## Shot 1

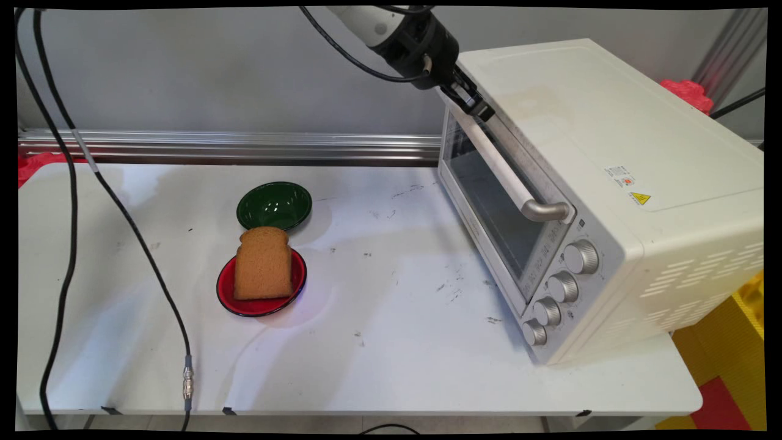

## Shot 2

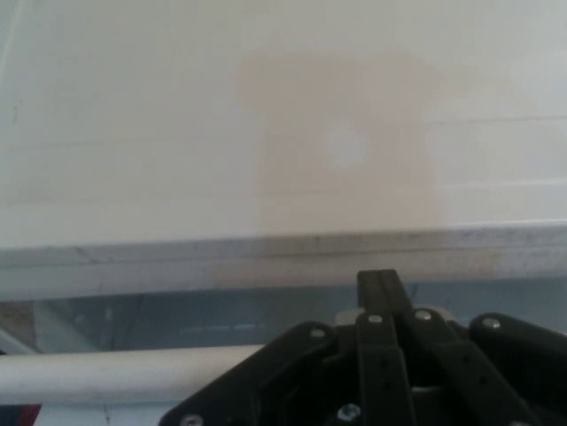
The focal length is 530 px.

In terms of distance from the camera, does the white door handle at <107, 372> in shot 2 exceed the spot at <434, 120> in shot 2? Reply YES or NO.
NO
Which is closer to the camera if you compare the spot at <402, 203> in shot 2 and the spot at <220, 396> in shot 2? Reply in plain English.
The spot at <402, 203> in shot 2 and the spot at <220, 396> in shot 2 differ in depth, and the closer of them is the spot at <220, 396> in shot 2.
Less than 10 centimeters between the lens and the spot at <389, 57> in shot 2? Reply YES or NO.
NO
